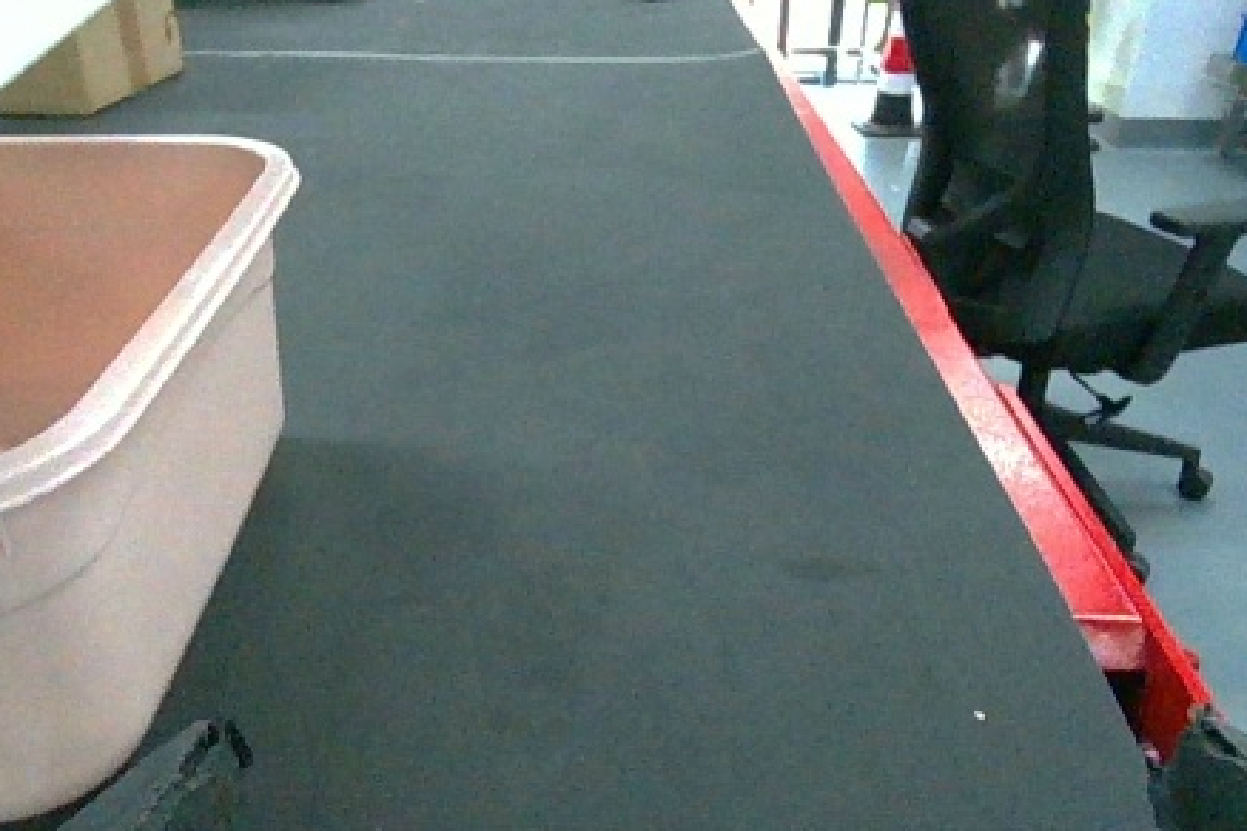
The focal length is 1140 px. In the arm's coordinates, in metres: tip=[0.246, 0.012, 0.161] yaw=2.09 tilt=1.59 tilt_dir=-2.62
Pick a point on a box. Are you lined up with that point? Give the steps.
Box: pixel (7, 616)
Where the gripper would land, going straight down: below the image
Gap right in the image: about -0.167 m
Gap up in the image: about 0.173 m
Image right, in the arm's axes = (cos(yaw), sin(yaw)) = (cos(2.09), sin(2.09)) = (-0.496, 0.868)
Image up, in the arm's axes = (-sin(yaw), cos(yaw)) = (-0.868, -0.496)
Move = gap right * image right + gap up * image up = -0.167 * (-0.496, 0.868) + 0.173 * (-0.868, -0.496) = (-0.067, -0.231) m
Goal = tip + move = (0.246, 0.012) + (-0.067, -0.231) = (0.179, -0.219) m
Length of the move = sqrt((-0.067)^2 + (-0.231)^2) = 0.241 m
Lined up (within 0.02 m)? 0.241 >= 0.02, so no
